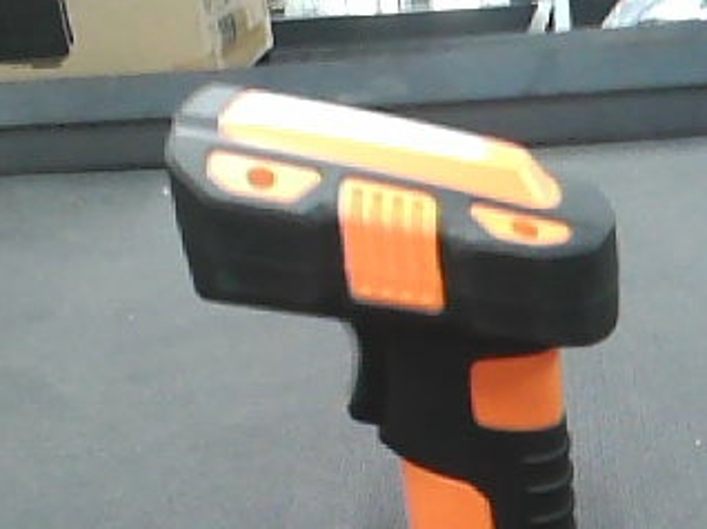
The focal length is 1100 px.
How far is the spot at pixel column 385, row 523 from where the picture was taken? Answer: 42.1 cm.
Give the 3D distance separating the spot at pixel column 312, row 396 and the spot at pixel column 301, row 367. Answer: 3.2 cm.
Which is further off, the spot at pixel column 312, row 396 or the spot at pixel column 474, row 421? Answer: The spot at pixel column 312, row 396.
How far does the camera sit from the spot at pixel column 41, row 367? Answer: 60.3 cm.
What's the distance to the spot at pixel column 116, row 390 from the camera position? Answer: 56.5 cm.
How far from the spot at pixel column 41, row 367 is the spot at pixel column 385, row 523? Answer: 25.8 cm.
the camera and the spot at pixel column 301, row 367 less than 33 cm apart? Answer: Nope.
